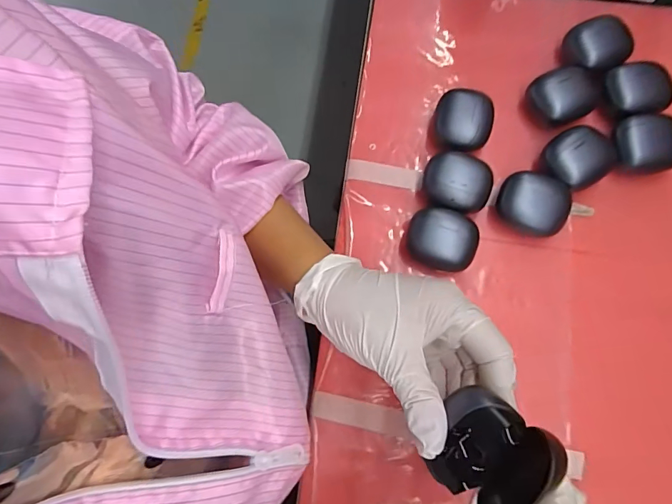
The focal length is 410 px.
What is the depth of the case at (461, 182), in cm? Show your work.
Edge pixels: (421, 182), (493, 182)
Real size ~ 6.2 cm
Apparent size = 493 - 421 = 72 px
Distance = focal length * real size / apparent size = 410 * 6.2 / 72 = 35.3 cm
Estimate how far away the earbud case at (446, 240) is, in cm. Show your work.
Edge pixels: (405, 240), (479, 240)
Real size ~ 6.2 cm
Apparent size = 479 - 405 = 74 px
Distance = focal length * real size / apparent size = 410 * 6.2 / 74 = 34.4 cm
